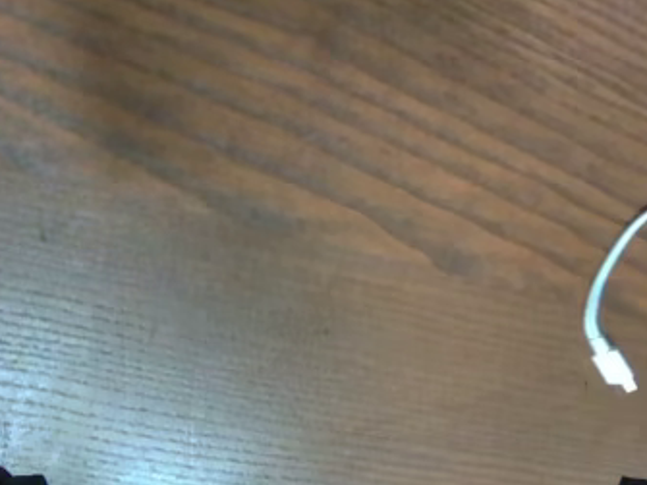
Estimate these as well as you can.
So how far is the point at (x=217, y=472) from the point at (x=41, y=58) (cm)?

16.1 centimetres.

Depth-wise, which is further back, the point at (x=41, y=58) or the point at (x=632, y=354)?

The point at (x=632, y=354).

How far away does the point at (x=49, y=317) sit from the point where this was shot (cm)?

21.7 centimetres.

